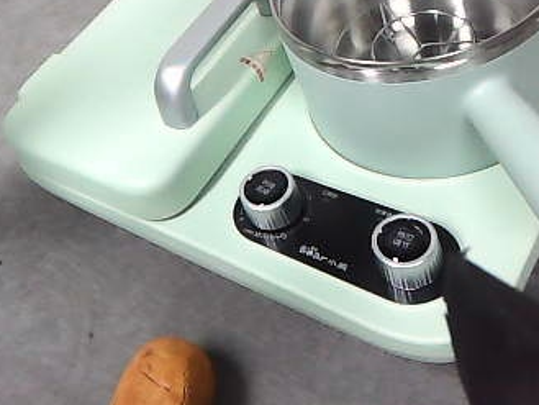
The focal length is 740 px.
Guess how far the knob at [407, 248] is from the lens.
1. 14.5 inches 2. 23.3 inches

1. 14.5 inches

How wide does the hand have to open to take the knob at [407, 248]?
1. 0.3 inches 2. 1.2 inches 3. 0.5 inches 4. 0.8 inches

2. 1.2 inches

